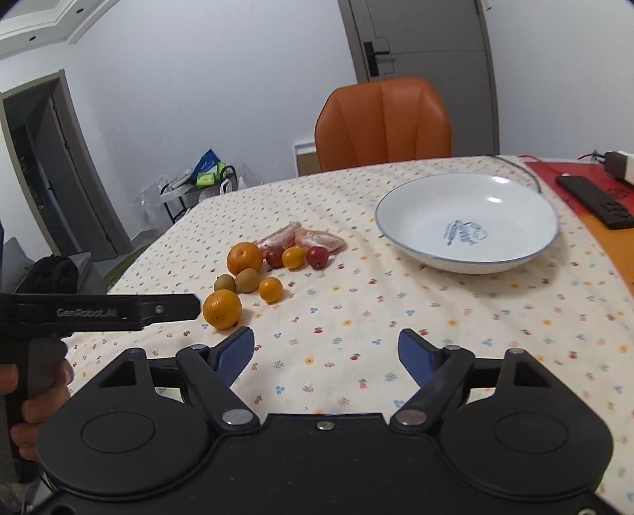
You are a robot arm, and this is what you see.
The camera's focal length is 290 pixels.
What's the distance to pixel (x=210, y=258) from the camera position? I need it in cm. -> about 41.1 cm
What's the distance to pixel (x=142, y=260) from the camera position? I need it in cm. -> about 47.2 cm
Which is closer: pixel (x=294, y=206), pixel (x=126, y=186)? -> pixel (x=294, y=206)
